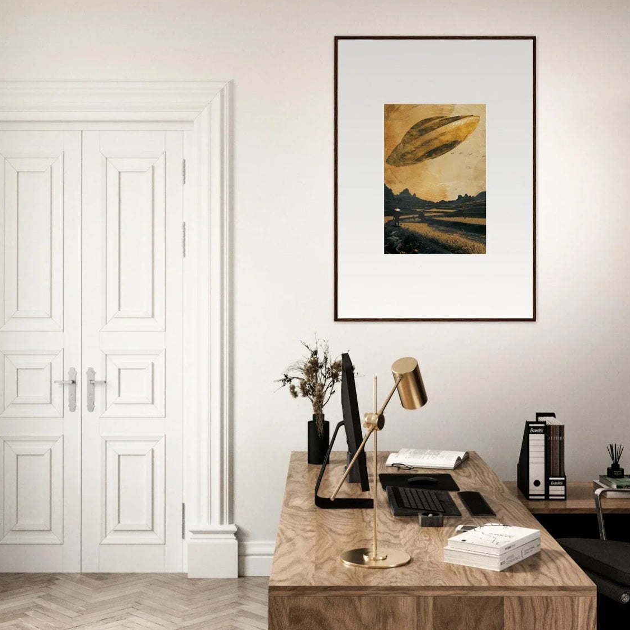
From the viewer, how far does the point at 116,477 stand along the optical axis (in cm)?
410

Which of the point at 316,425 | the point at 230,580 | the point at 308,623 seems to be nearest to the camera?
the point at 308,623

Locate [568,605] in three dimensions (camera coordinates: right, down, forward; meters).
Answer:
(0.62, 0.71, 1.84)

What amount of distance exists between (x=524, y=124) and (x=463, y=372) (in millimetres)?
1340

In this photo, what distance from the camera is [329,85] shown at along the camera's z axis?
158 inches

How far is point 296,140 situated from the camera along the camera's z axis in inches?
158

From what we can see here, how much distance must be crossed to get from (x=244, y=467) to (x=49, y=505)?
108 cm

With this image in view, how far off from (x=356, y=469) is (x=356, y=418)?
0.57 meters

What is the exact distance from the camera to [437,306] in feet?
13.2

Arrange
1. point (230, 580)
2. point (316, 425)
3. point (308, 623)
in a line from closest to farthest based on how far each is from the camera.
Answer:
1. point (308, 623)
2. point (316, 425)
3. point (230, 580)

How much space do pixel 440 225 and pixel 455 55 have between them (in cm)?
90

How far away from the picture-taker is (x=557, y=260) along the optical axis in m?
4.02

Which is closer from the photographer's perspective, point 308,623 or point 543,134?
point 308,623

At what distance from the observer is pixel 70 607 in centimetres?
361

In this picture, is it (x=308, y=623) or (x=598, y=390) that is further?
(x=598, y=390)

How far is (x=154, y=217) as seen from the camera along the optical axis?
411cm

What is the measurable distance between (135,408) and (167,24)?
2042 mm

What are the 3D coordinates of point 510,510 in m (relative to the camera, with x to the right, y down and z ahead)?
(0.66, 0.66, 2.54)

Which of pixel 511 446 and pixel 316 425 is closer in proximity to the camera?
pixel 316 425

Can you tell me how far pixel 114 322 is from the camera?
4106mm

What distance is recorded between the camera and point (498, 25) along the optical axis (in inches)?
158

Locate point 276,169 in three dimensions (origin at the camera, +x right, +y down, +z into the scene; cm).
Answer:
(-20, -77, 402)

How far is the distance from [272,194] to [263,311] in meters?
0.62
